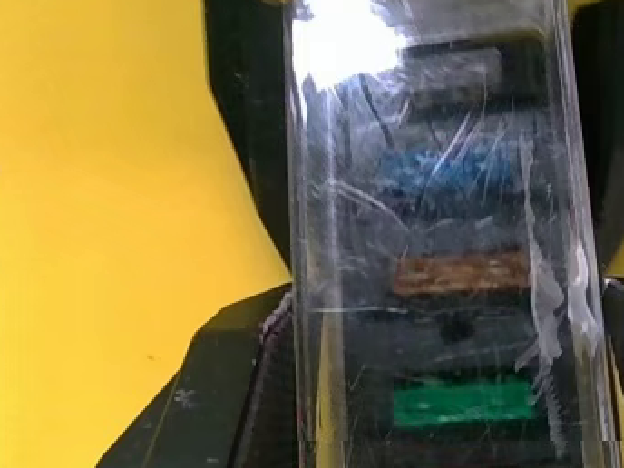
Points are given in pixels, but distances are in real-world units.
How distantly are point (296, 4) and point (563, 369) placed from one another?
0.211ft

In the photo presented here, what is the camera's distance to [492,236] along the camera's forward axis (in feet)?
0.311

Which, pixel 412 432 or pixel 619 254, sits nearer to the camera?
pixel 412 432

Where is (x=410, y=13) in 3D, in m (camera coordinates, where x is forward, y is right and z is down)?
(0.097, 0.014, -0.030)

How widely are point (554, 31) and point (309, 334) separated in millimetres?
52

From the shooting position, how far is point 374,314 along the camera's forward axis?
0.096 metres

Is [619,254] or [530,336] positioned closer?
[530,336]

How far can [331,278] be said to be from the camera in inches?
3.85

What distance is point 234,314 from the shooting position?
8.8 centimetres

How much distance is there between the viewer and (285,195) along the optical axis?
11.5 centimetres

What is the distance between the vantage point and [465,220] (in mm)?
96

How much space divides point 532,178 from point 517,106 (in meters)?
0.010

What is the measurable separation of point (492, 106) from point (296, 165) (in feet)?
0.093

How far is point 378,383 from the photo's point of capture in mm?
94

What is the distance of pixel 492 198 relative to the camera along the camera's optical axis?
0.307ft

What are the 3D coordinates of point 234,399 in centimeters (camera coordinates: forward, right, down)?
(7.0, -0.7, 1.6)

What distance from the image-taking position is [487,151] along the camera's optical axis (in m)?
0.094

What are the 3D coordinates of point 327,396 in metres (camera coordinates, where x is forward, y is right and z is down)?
(0.094, 0.002, 0.022)

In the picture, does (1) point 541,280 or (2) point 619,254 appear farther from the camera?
(2) point 619,254

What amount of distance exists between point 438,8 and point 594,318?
47 millimetres

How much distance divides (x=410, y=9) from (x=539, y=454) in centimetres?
6.2
